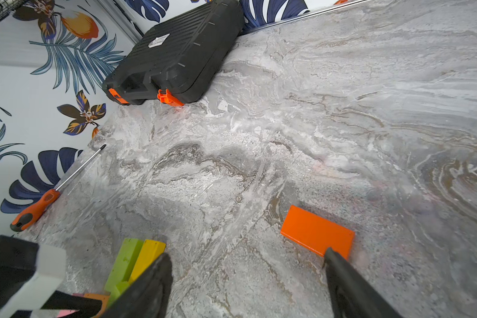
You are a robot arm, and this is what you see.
**Question:** Right or left: which way to slide the gripper toward the orange block at (x=317, y=234)? Tell me briefly.
**Answer:** I'm going with right.

**Question:** Right or left: which way to slide the gripper toward the green block at (x=122, y=269)? Tell me briefly.
**Answer:** I'm going with left.

**Question:** Right or left: which way to slide the gripper toward the yellow block at (x=154, y=247)? Tell me briefly.
**Answer:** I'm going with left.

**Question:** how far ahead along the gripper direction is the green block at (x=122, y=269)
A rough figure will do. Tell me briefly.
**Answer:** Estimated 11 centimeters.

**Question:** Given the gripper's current pointing direction, how far ahead of the fingertips is the orange block at (x=317, y=234)? A rough figure will do. Tell me briefly.
**Answer:** Roughly 7 centimeters.

**Question:** From where this photo was taken, how far away is the yellow block at (x=154, y=247)? A rough figure will do. Tell me briefly.
**Answer:** It's roughly 26 centimeters from the lens.

